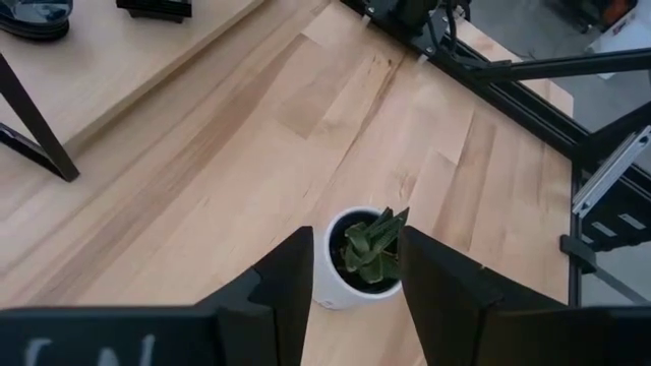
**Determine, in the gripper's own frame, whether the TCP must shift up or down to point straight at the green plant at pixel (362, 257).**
down

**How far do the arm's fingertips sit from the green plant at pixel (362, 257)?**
142mm

